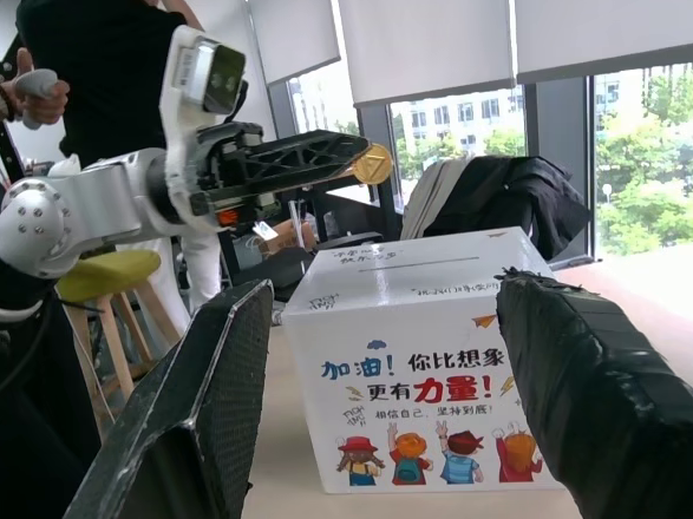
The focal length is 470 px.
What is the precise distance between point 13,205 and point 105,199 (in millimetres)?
56

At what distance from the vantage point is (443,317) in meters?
0.277

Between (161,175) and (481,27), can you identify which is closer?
(161,175)

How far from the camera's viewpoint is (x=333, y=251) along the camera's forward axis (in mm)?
382

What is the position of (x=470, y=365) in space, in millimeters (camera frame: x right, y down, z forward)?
(74, 64, 283)

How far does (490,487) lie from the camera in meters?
0.317

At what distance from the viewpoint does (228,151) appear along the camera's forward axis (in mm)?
280

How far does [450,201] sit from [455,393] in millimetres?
765

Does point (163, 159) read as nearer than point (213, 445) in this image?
No

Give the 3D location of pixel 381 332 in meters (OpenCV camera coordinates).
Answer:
(0.021, 0.045, 0.287)

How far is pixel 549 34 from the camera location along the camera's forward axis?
909mm

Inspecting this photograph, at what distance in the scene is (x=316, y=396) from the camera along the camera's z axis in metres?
0.310

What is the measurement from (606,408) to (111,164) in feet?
1.034

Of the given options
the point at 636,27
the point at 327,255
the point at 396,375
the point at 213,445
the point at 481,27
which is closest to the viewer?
the point at 213,445

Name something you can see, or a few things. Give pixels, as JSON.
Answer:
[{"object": "yellow-green seat", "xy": [104, 277]}, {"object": "gold coin", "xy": [376, 162]}]

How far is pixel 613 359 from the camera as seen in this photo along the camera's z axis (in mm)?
65

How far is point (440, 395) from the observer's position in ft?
0.964

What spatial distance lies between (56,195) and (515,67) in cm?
98.2
